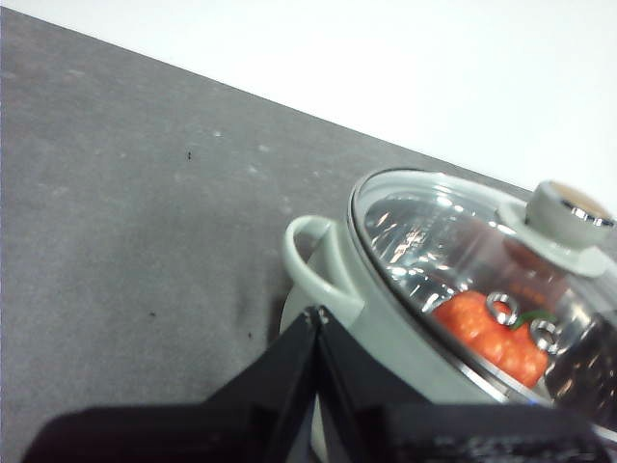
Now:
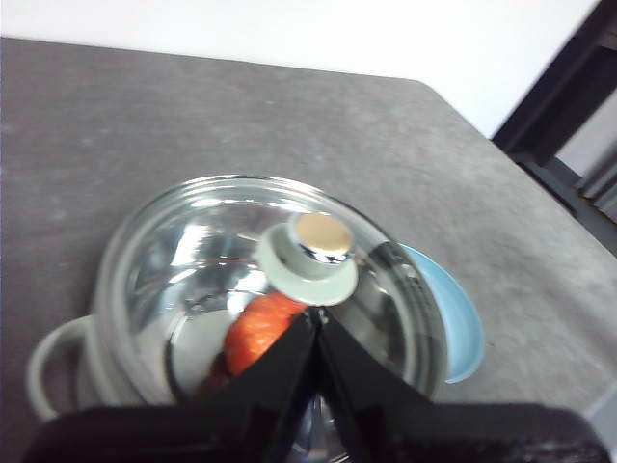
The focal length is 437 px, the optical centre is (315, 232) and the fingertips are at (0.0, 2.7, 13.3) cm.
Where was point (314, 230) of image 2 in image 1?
[571, 195]
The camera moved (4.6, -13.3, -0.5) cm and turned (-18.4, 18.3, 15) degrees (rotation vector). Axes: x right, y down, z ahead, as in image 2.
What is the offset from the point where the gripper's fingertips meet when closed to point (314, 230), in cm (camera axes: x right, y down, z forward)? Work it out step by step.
Same point in image 1: (571, 195)
Lens distortion: small
With the camera's turn undone = (571, 195) rotated by (18.4, -18.3, -15) degrees = (389, 11)
Parallax in y = 11 - 230 = -219 px
Pixels from centre = 11 - 232 = -221 px
Depth = (focal length * move down - pixels from centre * move ahead) / parallax = (437 * (-13.3) - (-221) * (-0.5)) / (-219) = (-5812.1 - 110.5) / (-219) = -5922.6 / (-219) = 27.0 cm
Right of the camera = (x - centre x) * depth / focal length = (314 - 315) * 27.0 / 437 = -0.1 cm
Down from the camera = (y - centre y) * depth / focal length = (230 - 232) * 27.0 / 437 = -0.1 cm
From the fingertips = (right, down, depth) - fingertips = (-0.1, -0.1, 27.0) - (0.0, 2.7, 13.3) = (-0.1, -2.8, 13.7) cm
Would closing now pinch that exact spot? no
